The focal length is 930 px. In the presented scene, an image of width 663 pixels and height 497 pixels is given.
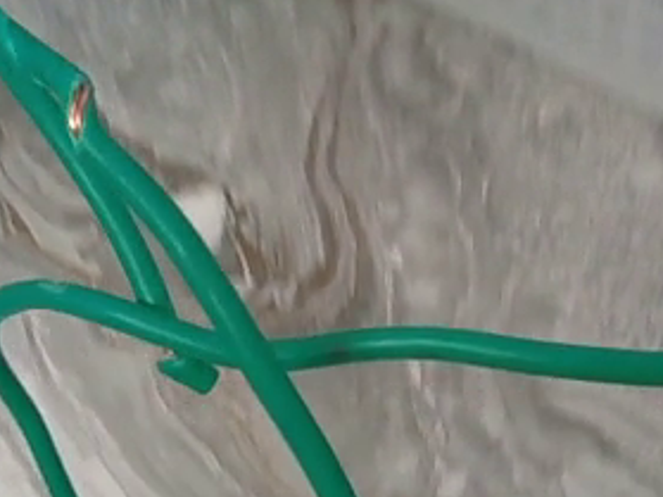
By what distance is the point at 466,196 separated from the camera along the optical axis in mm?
259

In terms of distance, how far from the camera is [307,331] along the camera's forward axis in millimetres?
242

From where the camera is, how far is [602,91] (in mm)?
272

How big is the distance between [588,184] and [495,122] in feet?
0.109

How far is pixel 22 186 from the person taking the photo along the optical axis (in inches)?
10.78

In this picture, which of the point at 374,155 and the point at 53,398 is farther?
the point at 374,155

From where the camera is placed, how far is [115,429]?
0.764ft

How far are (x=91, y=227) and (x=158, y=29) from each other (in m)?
0.074

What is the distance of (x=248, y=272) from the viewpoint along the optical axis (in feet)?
0.829

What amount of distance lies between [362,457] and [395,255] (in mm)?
57

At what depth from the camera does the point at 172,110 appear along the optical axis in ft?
0.930

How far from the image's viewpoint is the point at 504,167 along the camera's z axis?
263 millimetres

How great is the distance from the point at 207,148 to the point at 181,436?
88 mm

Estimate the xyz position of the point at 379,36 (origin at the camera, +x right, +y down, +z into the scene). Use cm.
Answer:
(1.5, -6.5, 29.2)

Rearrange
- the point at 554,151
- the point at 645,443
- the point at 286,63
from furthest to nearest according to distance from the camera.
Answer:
the point at 286,63
the point at 554,151
the point at 645,443

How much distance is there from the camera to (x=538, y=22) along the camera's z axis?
25.1 cm

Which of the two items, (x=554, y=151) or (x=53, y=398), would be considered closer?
(x=53, y=398)

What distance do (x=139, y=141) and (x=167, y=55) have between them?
3.3cm

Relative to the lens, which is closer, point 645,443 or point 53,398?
point 645,443

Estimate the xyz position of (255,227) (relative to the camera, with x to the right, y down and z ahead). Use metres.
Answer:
(-0.021, -0.006, 0.260)

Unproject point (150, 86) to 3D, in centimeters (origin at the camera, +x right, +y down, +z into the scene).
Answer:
(-5.5, -4.9, 28.9)

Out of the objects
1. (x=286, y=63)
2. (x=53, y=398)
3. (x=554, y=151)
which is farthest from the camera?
(x=286, y=63)
